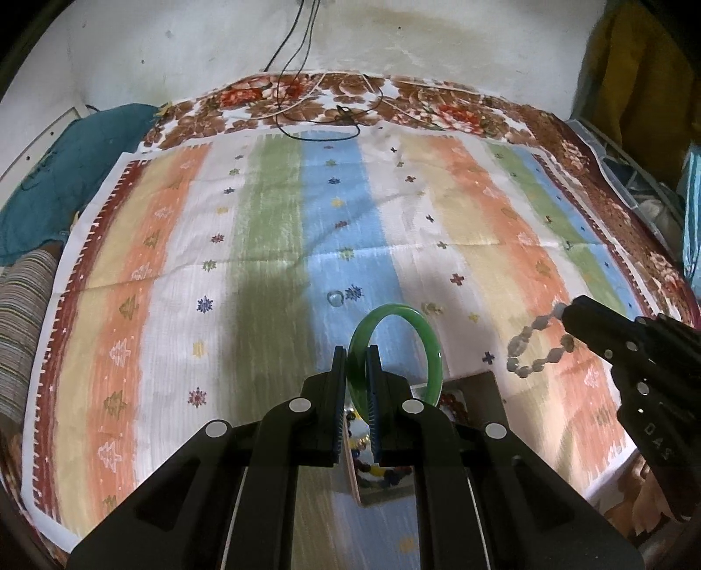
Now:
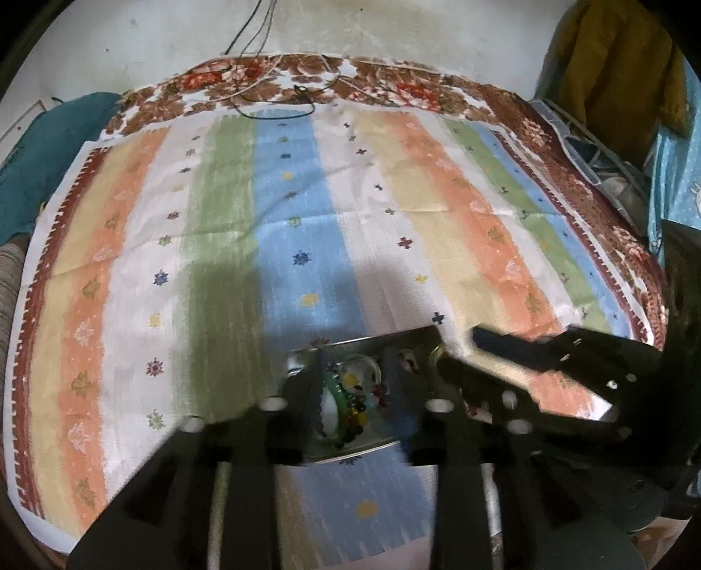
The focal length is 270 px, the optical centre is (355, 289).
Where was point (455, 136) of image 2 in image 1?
[500, 162]
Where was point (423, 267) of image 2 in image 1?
[475, 304]
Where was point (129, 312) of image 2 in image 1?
[170, 337]
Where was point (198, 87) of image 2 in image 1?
[238, 103]
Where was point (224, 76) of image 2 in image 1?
[264, 93]
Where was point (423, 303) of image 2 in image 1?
[475, 342]
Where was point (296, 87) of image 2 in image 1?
[339, 107]
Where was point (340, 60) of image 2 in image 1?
[381, 80]
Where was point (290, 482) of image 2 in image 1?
[335, 517]
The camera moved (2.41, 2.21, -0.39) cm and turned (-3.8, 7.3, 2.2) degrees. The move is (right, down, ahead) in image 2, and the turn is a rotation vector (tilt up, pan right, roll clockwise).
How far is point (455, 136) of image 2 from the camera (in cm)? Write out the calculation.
Match in image 1: (500, 162)
Lens distortion: too large to triangulate
Depth ≈ 60.3 cm
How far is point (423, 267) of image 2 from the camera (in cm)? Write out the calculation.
Match in image 1: (475, 304)
Lens distortion: too large to triangulate
Depth ≈ 34.9 cm
